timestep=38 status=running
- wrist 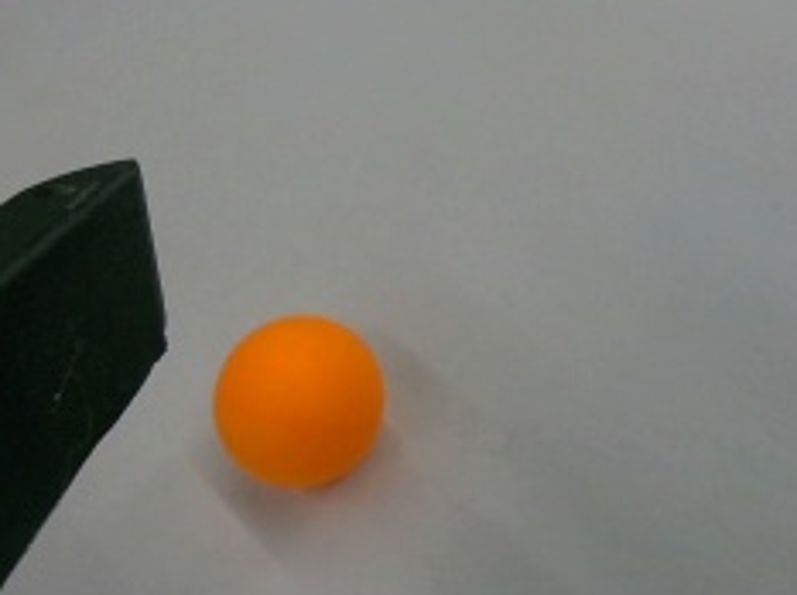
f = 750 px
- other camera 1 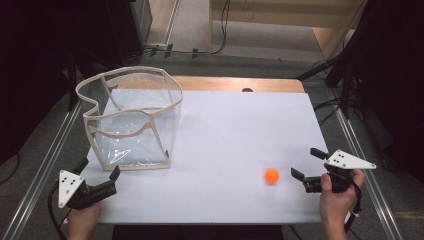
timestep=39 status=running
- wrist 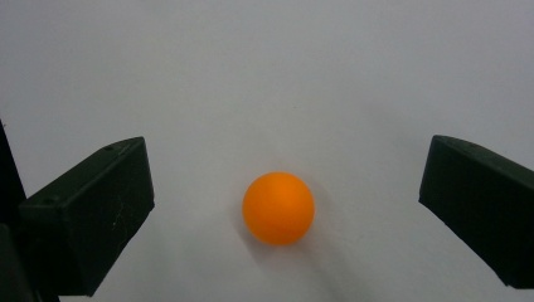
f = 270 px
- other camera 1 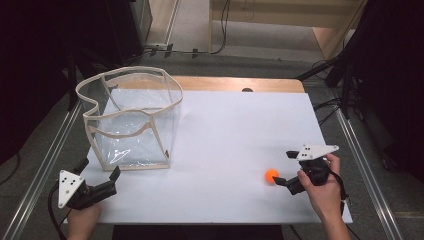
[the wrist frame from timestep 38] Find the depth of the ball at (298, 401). 0.164 m
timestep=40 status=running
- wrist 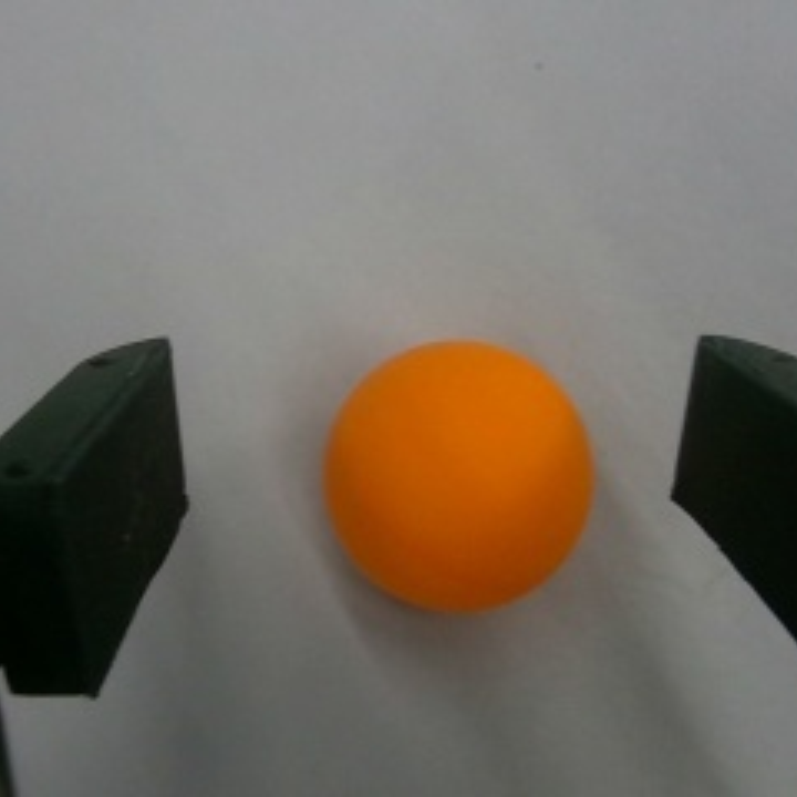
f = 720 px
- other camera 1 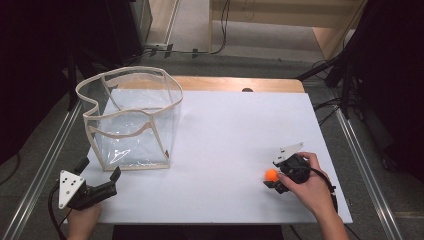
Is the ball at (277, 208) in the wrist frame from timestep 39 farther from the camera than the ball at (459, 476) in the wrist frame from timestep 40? yes
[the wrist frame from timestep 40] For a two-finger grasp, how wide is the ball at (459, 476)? 0.039 m
